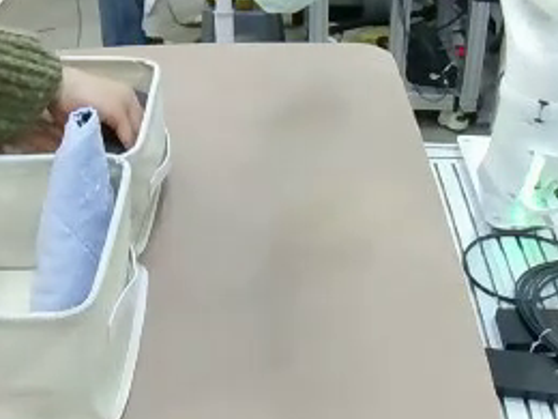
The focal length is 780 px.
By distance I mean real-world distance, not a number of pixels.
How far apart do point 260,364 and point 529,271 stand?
47.9 centimetres

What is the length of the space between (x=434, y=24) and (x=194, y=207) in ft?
7.86

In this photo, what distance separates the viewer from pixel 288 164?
3.099ft

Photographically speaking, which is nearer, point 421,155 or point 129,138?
point 129,138

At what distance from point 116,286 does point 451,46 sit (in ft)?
8.46

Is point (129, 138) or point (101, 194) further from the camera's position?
point (129, 138)

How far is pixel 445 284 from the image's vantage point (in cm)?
77.9

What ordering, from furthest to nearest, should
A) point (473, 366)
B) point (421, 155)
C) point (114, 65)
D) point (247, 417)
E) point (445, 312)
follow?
point (421, 155) > point (114, 65) > point (445, 312) > point (473, 366) > point (247, 417)

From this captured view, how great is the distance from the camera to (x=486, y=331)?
3.042 ft

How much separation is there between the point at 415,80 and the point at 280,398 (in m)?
2.50

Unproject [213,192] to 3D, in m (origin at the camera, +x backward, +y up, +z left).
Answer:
(-0.894, 0.020, 0.075)

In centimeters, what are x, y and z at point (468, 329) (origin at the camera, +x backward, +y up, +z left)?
(-73.0, -11.1, -18.5)

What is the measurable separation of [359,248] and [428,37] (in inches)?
91.33

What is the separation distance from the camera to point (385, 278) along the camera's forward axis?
30.87 inches

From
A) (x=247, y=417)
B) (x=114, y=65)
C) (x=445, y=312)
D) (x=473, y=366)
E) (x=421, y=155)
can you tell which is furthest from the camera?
(x=421, y=155)

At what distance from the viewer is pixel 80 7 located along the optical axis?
371.1cm

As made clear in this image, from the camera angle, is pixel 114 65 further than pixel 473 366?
Yes

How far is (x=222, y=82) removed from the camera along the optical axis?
1114mm

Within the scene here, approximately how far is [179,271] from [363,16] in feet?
8.83

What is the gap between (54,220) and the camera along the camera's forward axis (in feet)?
2.07

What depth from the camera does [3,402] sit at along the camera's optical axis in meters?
0.59

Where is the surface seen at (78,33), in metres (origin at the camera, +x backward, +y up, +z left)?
(-3.449, 0.827, 0.900)

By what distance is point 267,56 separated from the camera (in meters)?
1.19
